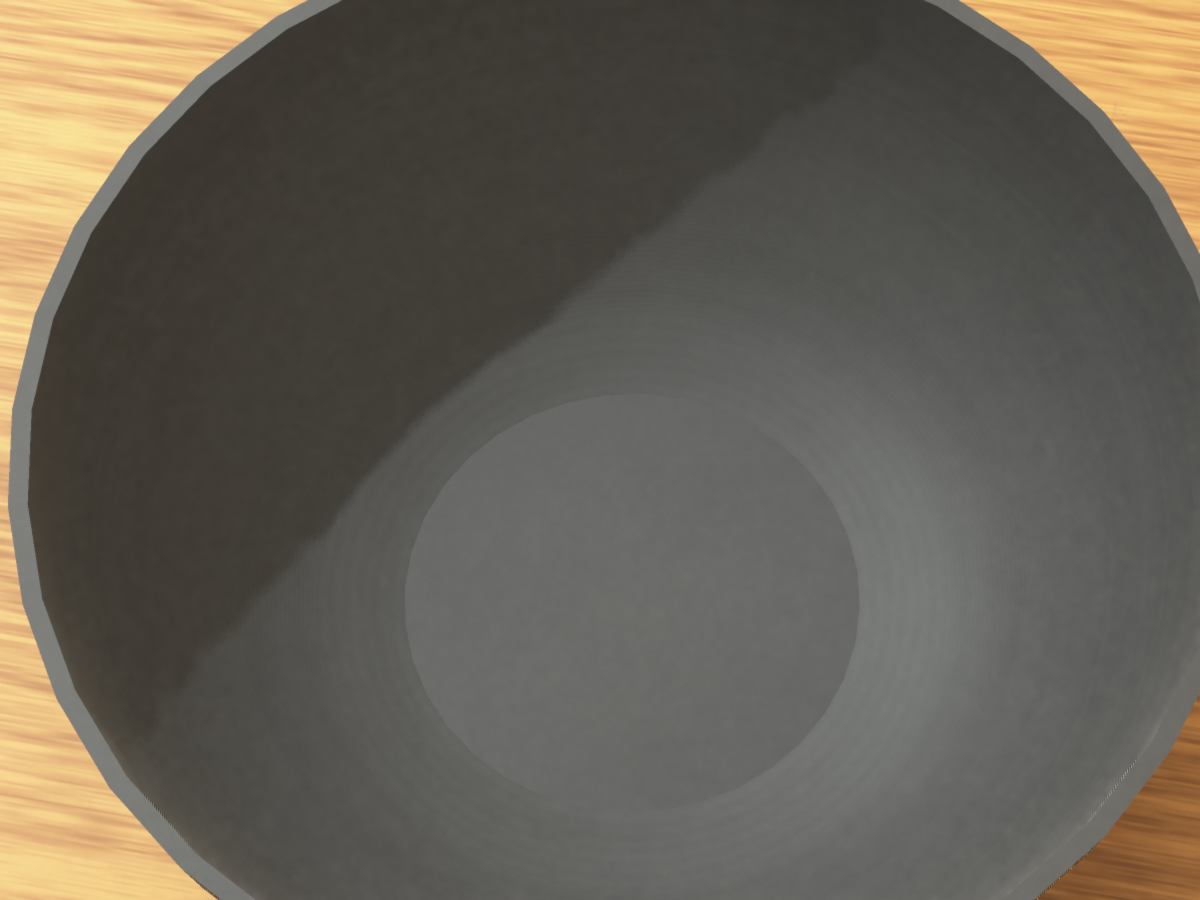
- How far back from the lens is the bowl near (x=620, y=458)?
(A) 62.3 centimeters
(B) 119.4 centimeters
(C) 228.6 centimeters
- A
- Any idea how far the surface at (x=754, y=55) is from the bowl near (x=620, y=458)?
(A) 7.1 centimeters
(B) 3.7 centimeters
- A
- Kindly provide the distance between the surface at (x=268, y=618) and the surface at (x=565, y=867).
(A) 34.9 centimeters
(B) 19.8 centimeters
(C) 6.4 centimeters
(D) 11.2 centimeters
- C
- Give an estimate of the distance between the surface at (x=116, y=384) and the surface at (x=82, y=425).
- 1.2 centimeters
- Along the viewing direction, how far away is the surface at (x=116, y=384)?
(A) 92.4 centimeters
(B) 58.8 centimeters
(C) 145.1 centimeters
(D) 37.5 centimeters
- B
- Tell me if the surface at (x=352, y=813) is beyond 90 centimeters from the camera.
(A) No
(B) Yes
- A
